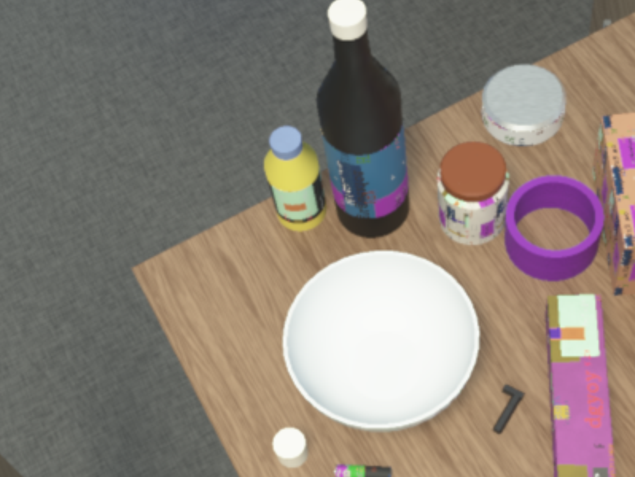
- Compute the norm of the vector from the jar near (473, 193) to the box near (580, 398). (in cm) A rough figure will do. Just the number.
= 21
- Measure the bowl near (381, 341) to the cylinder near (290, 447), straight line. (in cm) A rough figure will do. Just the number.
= 14
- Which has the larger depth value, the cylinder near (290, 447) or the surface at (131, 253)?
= surface at (131, 253)
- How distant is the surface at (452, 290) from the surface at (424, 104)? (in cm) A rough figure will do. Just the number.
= 127
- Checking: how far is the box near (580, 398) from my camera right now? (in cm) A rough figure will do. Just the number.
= 105
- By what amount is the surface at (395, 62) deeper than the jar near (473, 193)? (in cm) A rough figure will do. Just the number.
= 128
